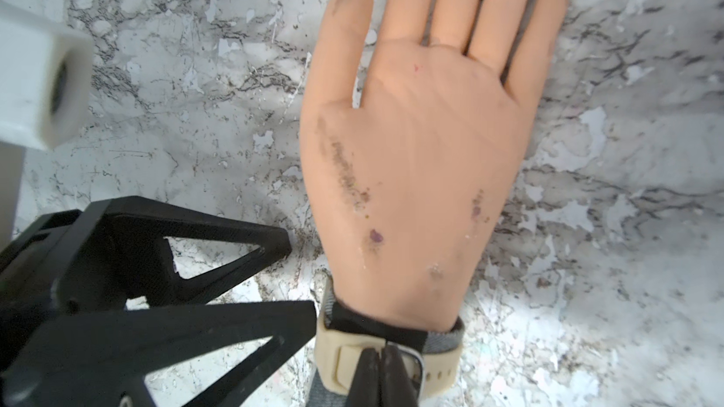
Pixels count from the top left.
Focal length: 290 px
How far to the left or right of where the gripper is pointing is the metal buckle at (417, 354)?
Right 1.5 cm

